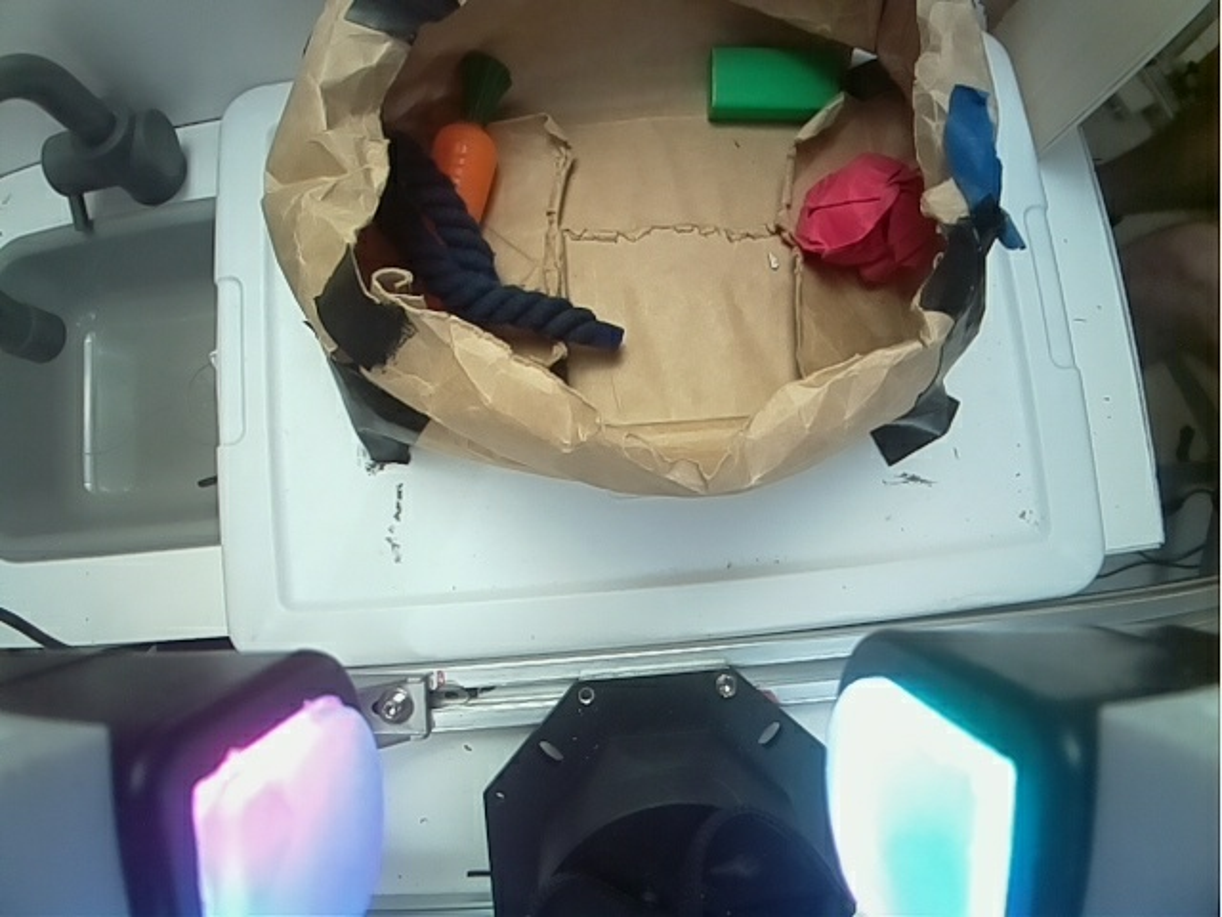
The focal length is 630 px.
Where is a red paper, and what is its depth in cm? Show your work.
Position in the image: (863, 220)
Endpoints: (851, 265), (902, 163)
Span in pixels = √((902 - 851)² + (265 - 163)²) = 114 px
Actual span ≈ 4.7 cm
Depth = focal length · actual span / span in pixels = 630 · 4.7 / 114 = 26.0 cm
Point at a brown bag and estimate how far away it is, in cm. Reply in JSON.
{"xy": [760, 362], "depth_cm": 28.8}
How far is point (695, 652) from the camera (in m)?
0.282
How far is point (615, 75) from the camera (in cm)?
30.4
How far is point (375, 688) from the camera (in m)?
0.282
